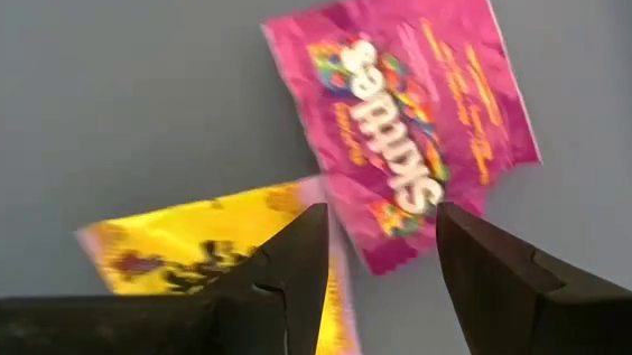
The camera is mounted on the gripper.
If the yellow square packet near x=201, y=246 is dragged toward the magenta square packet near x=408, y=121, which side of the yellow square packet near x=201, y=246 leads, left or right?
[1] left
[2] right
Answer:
2
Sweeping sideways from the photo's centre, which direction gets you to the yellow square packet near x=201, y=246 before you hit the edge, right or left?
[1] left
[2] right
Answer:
1
